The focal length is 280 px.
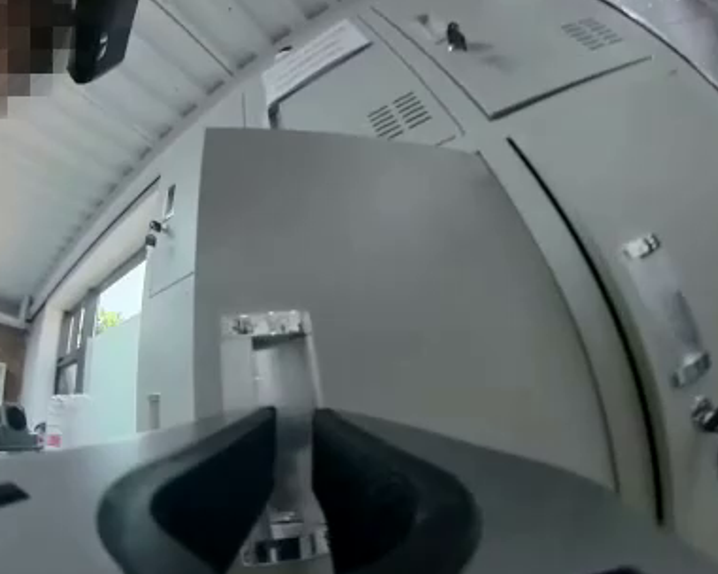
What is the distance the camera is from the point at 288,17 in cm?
108.1

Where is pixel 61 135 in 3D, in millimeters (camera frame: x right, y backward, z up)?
(-1853, -1050, 979)

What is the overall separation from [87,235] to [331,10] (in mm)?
2413

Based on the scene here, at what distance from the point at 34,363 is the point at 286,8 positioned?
4.11m

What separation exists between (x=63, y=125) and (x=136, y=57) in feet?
2.35

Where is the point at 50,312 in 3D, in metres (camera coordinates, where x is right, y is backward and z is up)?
(-3.525, -2.124, -0.381)

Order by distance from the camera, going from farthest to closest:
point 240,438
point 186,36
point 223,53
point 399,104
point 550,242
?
point 223,53 > point 186,36 > point 399,104 > point 550,242 > point 240,438

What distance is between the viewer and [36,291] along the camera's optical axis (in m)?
2.18

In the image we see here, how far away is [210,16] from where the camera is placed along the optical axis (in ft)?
3.04

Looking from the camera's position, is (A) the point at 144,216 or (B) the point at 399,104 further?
(A) the point at 144,216

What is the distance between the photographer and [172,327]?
1.235 feet

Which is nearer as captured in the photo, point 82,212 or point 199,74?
point 199,74

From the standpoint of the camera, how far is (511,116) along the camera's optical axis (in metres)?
0.26

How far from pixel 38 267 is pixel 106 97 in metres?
2.41

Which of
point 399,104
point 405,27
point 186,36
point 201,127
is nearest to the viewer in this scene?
point 399,104

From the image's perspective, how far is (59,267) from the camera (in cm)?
188.3

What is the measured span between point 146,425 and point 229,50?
1721 mm

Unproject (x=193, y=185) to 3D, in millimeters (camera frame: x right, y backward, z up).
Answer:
(-313, -467, 196)

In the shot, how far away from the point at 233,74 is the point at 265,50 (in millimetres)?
233

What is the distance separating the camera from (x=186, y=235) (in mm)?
429

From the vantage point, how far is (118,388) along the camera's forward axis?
1.54 meters

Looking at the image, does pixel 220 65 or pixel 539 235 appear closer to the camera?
pixel 539 235

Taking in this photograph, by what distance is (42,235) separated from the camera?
1603mm
